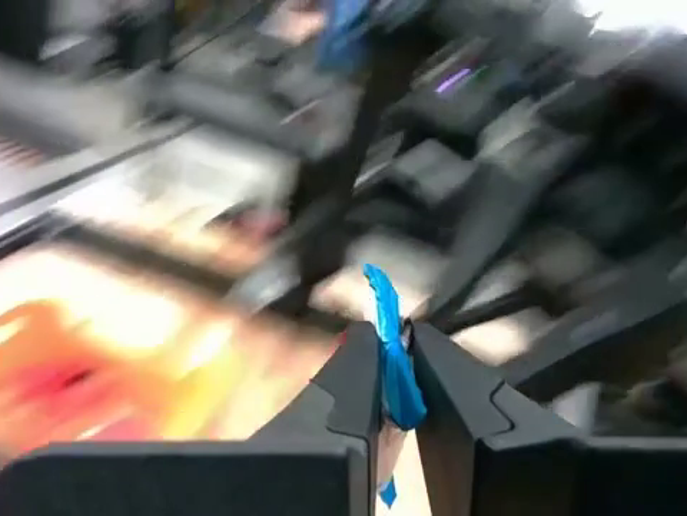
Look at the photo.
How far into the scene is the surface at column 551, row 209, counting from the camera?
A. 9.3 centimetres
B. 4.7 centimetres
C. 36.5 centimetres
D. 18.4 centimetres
D

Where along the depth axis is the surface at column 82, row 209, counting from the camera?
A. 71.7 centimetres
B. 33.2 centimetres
A

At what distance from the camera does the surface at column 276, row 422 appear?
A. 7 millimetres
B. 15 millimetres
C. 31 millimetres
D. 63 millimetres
D

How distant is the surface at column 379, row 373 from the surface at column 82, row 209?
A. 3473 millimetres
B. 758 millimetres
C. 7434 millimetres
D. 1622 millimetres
B

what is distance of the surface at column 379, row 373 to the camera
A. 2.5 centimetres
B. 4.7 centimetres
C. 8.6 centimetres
C

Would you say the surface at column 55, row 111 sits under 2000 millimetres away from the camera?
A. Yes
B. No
B

